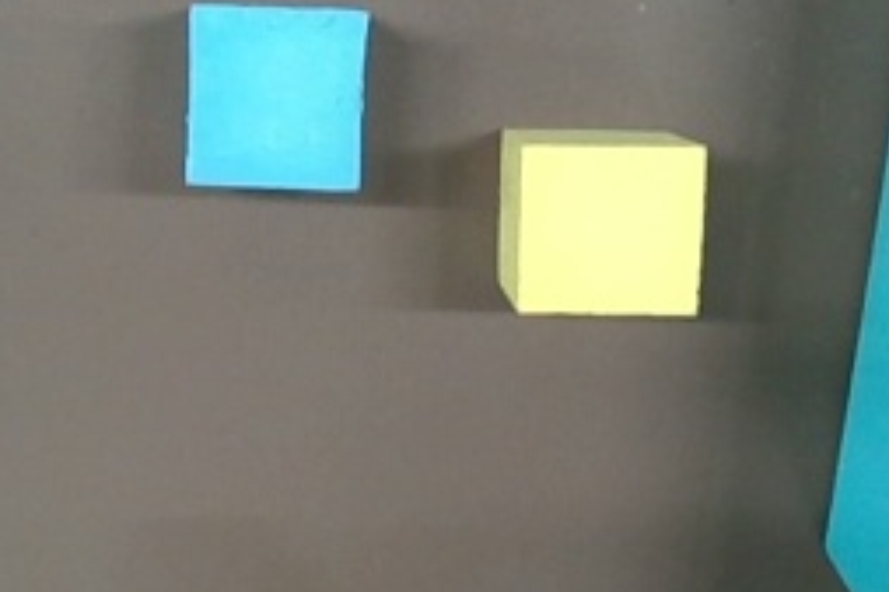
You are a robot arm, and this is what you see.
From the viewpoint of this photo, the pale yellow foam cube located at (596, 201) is 47 centimeters away.
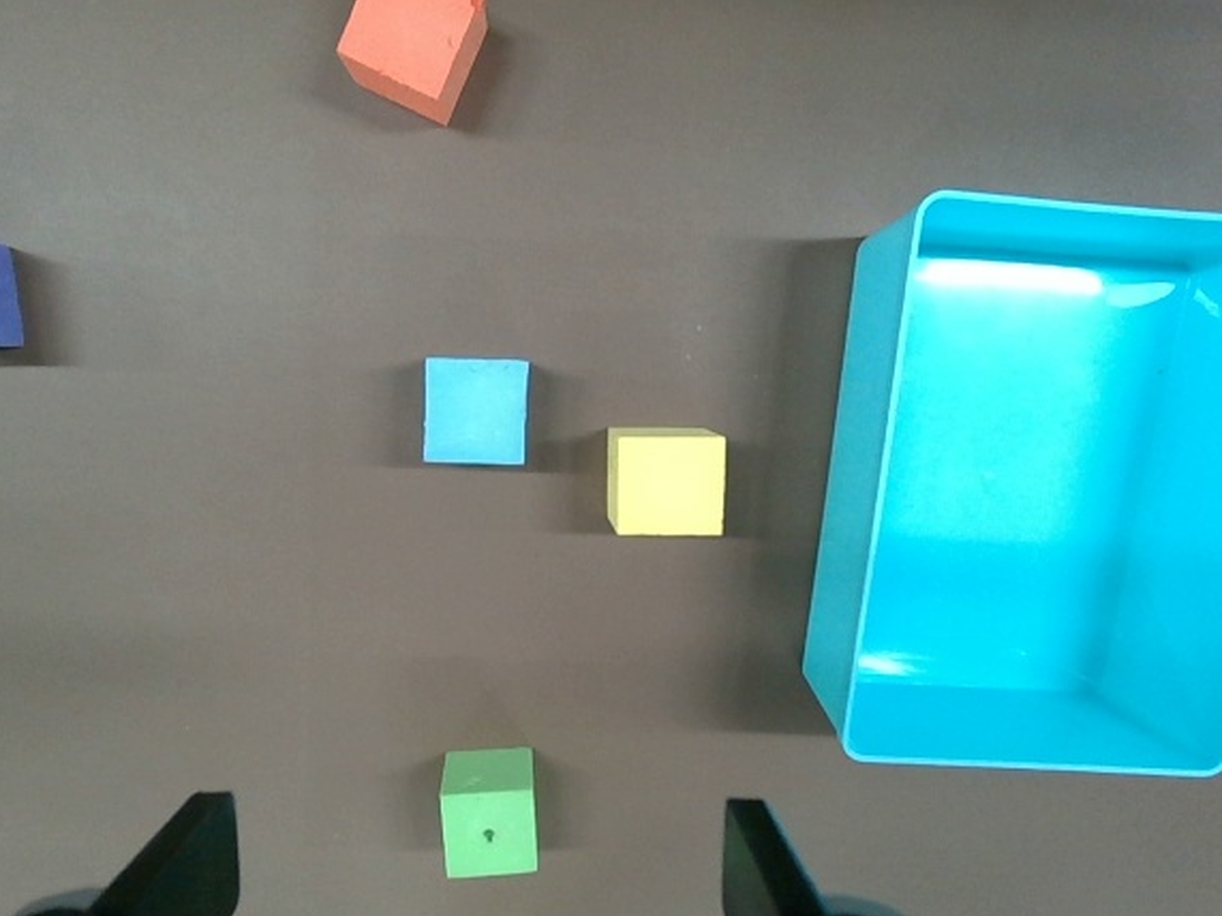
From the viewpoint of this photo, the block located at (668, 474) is 49 centimeters away.
